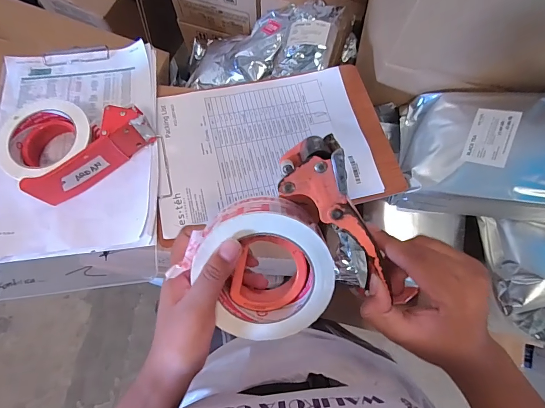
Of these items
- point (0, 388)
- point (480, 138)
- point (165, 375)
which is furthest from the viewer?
point (0, 388)

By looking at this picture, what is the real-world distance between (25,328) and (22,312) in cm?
6.7

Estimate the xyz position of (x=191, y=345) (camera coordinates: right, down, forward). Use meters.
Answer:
(-0.059, 0.103, 0.245)

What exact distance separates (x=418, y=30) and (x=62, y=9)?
1309mm

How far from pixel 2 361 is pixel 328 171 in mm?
1698

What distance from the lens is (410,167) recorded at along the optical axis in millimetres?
477

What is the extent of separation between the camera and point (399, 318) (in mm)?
244

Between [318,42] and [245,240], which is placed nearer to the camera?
[245,240]

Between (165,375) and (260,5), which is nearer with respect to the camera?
(165,375)

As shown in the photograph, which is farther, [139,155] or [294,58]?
[294,58]

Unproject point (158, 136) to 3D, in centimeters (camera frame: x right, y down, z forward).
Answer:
(-15.6, -9.3, 46.0)

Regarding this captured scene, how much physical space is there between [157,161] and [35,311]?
3.885ft

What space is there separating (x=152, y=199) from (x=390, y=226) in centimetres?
53.6

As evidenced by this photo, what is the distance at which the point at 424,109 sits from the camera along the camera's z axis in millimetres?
510

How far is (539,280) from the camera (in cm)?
44.1

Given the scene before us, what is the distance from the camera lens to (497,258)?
19.13 inches

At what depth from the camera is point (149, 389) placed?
246 millimetres

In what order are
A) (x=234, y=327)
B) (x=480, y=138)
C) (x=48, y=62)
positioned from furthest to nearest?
1. (x=48, y=62)
2. (x=480, y=138)
3. (x=234, y=327)

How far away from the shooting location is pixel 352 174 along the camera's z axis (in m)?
0.46

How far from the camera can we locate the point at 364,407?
219 mm

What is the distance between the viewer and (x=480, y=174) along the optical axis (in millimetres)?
425

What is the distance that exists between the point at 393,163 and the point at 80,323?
135.0 cm

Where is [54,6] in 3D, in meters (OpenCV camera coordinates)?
(-0.780, -0.707, 1.205)
